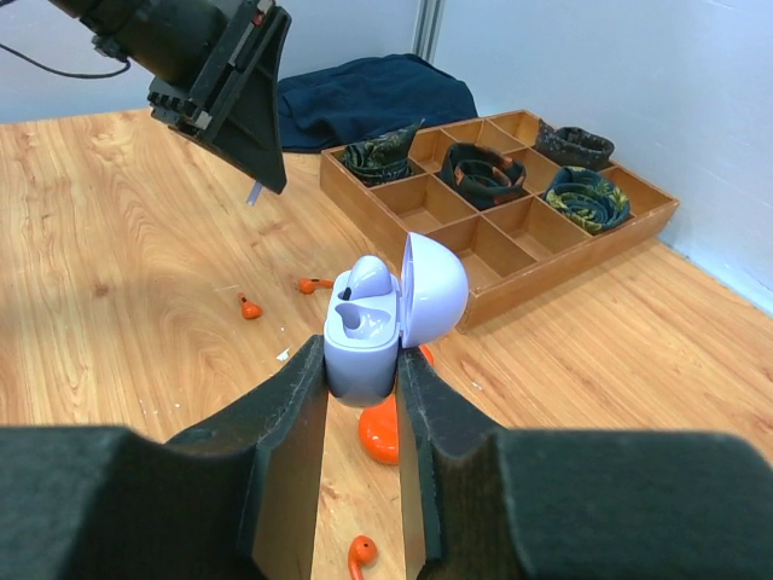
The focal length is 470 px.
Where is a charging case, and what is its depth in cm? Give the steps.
Position in the image: (425, 302)
Edge pixels: (327, 373), (446, 249)
Span in pixels = sqrt((446 - 327)^2 + (373 - 249)^2) = 172 px
True span ≈ 4.6 cm
Depth = focal length * true span / span in pixels = 470 * 4.6 / 172 = 12.6 cm
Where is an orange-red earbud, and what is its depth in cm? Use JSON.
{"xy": [364, 552], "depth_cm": 27.7}
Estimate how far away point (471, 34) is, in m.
0.774
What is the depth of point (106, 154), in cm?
55.8
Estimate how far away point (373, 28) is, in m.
0.802
